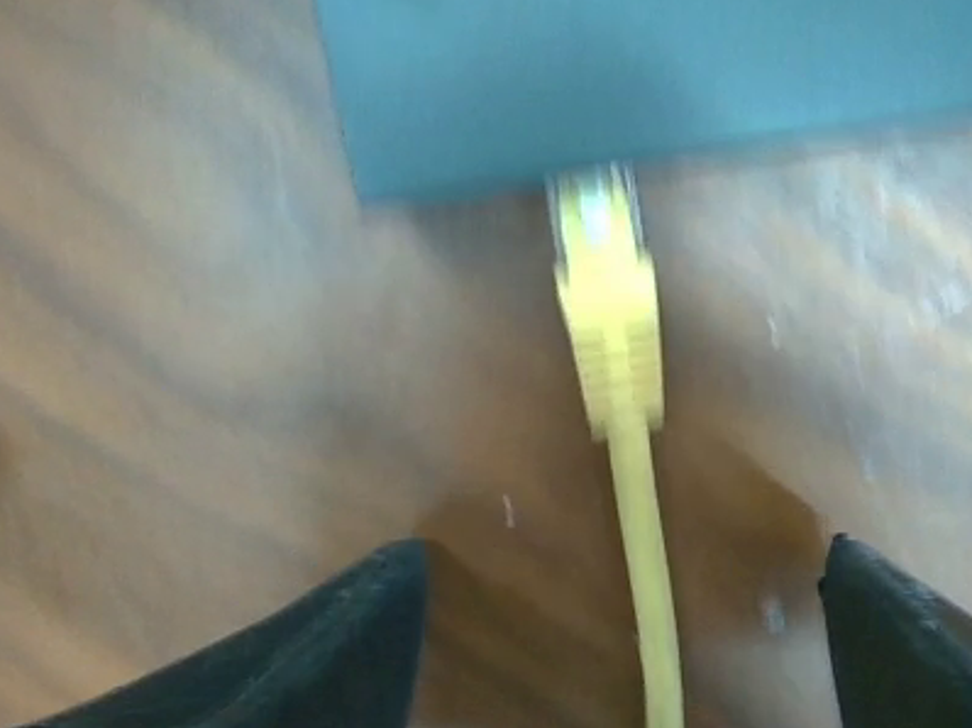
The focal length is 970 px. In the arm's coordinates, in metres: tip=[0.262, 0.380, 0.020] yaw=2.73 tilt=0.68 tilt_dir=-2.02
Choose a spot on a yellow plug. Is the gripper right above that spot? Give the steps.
Yellow plug: at (602, 260)
Spot straight below the gripper: (621, 560)
Offset right in the picture ≈ -0.003 m
Offset up in the picture ≈ 0.046 m
Picture right, in the arm's axes = (cos(yaw), sin(yaw)) = (cos(2.73), sin(2.73)) = (-0.916, 0.400)
Picture up, in the arm's axes = (-sin(yaw), cos(yaw)) = (-0.400, -0.916)
Move = offset right · picture right + offset up · picture up = -0.003 · (-0.916, 0.400) + 0.046 · (-0.400, -0.916) = (-0.016, -0.043) m
Target = tip + move = (0.262, 0.380) + (-0.016, -0.043) = (0.246, 0.337) m
Distance to move = √((-0.016)² + (-0.043)²) = 0.046 m
Lined up (within 0.02 m)? 0.046 ≥ 0.02, so no
